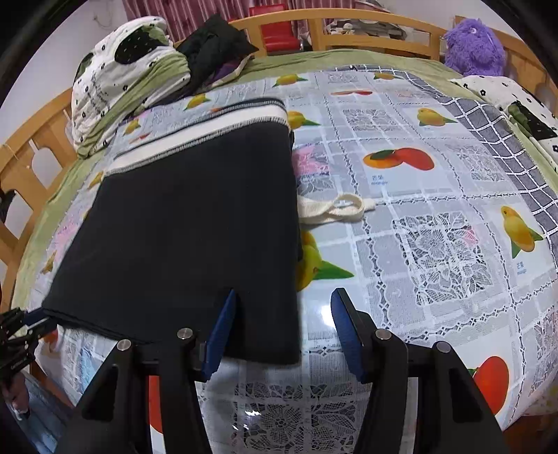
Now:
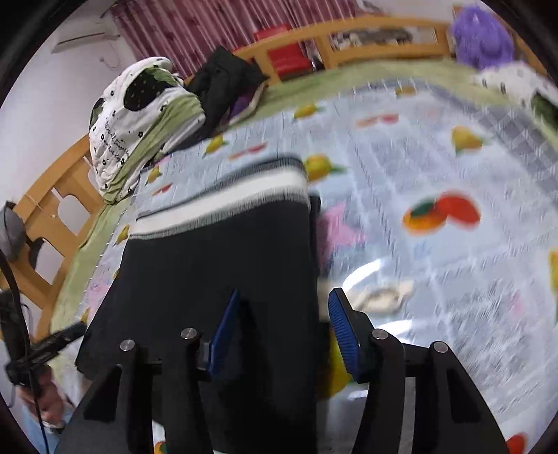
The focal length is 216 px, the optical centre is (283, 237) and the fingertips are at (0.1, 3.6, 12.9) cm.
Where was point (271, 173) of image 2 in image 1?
[258, 107]
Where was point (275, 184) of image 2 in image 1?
[261, 114]
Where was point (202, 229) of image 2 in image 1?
[187, 152]
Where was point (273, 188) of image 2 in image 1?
[260, 117]
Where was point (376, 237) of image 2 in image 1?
[338, 170]
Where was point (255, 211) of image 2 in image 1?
[243, 130]
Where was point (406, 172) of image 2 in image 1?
[371, 131]
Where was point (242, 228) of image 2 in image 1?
[227, 148]
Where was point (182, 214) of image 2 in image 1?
[165, 144]
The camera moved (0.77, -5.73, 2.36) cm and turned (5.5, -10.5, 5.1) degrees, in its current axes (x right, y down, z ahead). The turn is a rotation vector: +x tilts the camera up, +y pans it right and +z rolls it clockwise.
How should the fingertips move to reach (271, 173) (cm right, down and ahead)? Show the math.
In image 1: (258, 107)
Lens distortion: too large to triangulate
Depth ≈ 18.1 cm
Right of the camera = (x - centre x) · depth / focal length = (271 - 283) · 18.1 / 216 = -1.0 cm
Down from the camera = (y - centre y) · depth / focal length = (173 - 237) · 18.1 / 216 = -5.4 cm
From the fingertips = (right, down, depth) - fingertips = (-1.0, -5.4, 18.1) - (0.1, 3.6, 12.9) = (-1.1, -9.0, 5.2) cm
Would closing now pinch that exact spot? no
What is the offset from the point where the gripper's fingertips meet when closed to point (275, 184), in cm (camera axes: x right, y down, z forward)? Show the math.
In image 1: (261, 114)
Lens distortion: too large to triangulate
Depth ≈ 17.2 cm
Right of the camera = (x - centre x) · depth / focal length = (275 - 283) · 17.2 / 216 = -0.6 cm
Down from the camera = (y - centre y) · depth / focal length = (184 - 237) · 17.2 / 216 = -4.2 cm
From the fingertips = (right, down, depth) - fingertips = (-0.6, -4.2, 17.2) - (0.1, 3.6, 12.9) = (-0.7, -7.8, 4.3) cm
Would closing now pinch that exact spot? no
